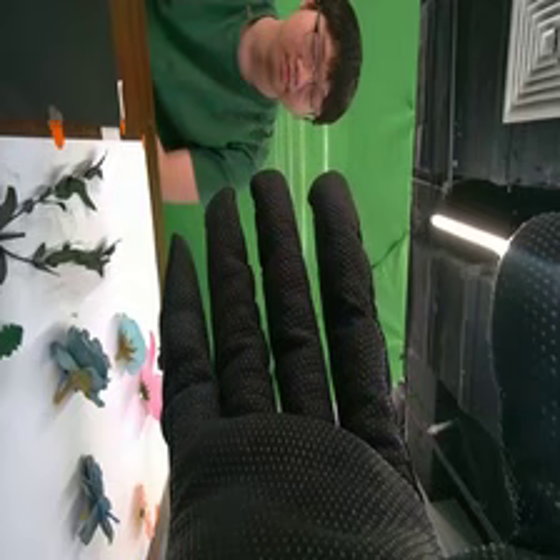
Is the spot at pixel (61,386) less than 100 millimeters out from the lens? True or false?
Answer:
False
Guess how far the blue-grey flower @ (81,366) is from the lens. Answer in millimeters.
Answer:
217 millimeters
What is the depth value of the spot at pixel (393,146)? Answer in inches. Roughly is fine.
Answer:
61 inches
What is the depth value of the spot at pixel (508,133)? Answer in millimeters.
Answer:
2008 millimeters
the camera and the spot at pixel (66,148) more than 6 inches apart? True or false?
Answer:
True
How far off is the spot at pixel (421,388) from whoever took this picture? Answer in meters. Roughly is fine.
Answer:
3.05 meters
